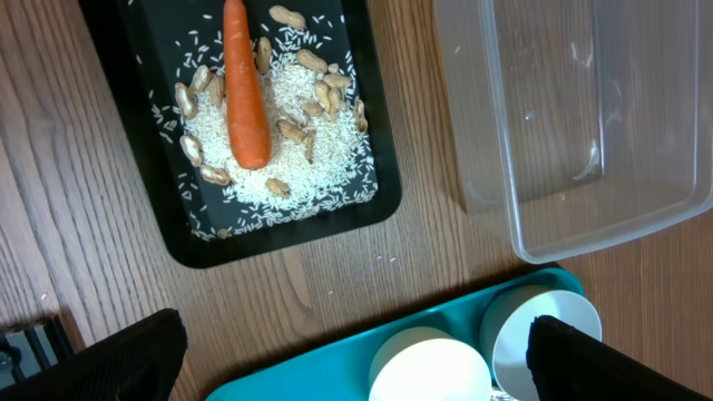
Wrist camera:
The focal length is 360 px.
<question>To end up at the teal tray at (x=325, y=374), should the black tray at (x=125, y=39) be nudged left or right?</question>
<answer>right</answer>
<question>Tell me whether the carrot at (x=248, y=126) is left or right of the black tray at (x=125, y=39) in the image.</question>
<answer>right</answer>
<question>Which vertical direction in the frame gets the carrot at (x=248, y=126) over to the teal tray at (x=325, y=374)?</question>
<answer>down</answer>
